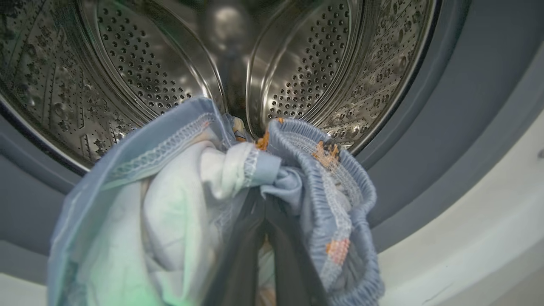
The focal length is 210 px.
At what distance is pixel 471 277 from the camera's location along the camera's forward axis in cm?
13.7

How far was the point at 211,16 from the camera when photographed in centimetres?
36.7

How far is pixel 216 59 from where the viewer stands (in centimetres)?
40.9

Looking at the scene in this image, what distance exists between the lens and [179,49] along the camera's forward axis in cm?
40.5

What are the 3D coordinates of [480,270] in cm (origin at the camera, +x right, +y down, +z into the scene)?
(14.5, 8.5, 13.4)

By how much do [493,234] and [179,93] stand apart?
0.49 meters

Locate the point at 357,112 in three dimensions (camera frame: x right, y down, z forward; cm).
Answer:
(15.5, -6.3, 37.1)

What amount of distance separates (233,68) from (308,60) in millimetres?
150

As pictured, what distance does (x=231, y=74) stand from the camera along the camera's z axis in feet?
1.37

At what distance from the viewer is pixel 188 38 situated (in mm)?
394

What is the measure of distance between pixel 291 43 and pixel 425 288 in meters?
0.41

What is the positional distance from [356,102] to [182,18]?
0.36 m

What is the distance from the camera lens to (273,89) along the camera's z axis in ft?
1.44

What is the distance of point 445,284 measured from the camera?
0.14 metres
